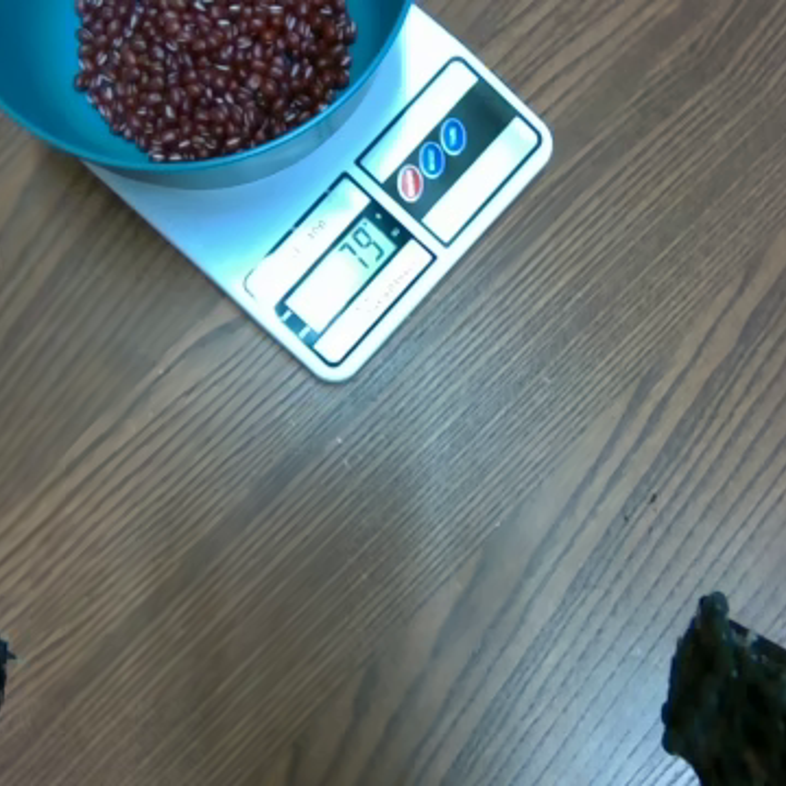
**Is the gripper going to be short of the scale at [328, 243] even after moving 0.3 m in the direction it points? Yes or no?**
No

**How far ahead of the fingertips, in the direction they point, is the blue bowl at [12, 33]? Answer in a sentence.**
Measured along the approach axis, the fingertips are short of the blue bowl at [12, 33] by 0.226 m.

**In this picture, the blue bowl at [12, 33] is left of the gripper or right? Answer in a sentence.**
To line up with the blue bowl at [12, 33], the gripper must shift left.

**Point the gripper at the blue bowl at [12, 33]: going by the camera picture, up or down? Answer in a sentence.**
In the camera picture, the vertical way to aim at the blue bowl at [12, 33] is up.

